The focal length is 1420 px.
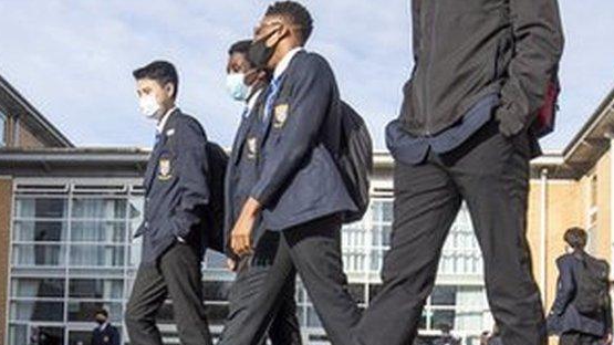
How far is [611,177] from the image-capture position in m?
31.7

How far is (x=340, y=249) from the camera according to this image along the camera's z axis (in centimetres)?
640

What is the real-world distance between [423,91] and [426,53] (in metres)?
0.16

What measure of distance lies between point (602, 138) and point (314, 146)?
26942 millimetres

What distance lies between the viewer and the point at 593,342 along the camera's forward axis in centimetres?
1322

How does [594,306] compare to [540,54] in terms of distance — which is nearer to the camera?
[540,54]

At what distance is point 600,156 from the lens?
3372 centimetres

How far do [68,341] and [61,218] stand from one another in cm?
317

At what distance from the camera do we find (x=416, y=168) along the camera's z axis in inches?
201

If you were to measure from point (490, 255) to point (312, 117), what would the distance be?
156cm

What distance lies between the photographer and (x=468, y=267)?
120ft

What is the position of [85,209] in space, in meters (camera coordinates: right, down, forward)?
(-5.76, 0.96, 37.31)

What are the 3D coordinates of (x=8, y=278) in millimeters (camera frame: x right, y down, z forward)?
(-7674, 2713, 36907)

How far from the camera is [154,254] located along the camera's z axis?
302 inches

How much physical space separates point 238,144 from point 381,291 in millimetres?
2162

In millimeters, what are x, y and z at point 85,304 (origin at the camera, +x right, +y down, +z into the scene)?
(-5679, 3393, 36822)

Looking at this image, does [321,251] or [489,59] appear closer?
[489,59]

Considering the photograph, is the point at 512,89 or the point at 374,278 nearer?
the point at 512,89

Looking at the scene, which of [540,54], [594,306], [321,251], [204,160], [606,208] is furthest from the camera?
[606,208]

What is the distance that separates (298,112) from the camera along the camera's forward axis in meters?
6.30

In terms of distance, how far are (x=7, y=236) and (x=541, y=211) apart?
13.8 meters

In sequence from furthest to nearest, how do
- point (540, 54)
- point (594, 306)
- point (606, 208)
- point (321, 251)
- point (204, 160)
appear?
point (606, 208) > point (594, 306) > point (204, 160) > point (321, 251) > point (540, 54)

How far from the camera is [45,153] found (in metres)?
36.5
